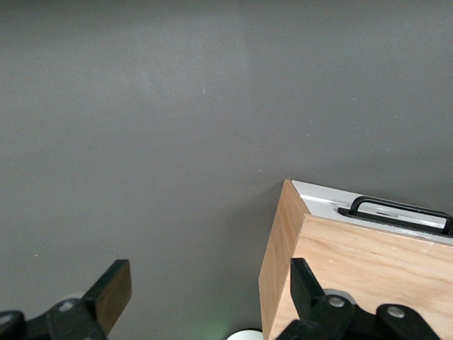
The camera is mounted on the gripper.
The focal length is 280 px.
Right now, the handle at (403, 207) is 392 millimetres from the gripper tips.
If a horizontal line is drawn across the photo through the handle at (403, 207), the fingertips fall below it.
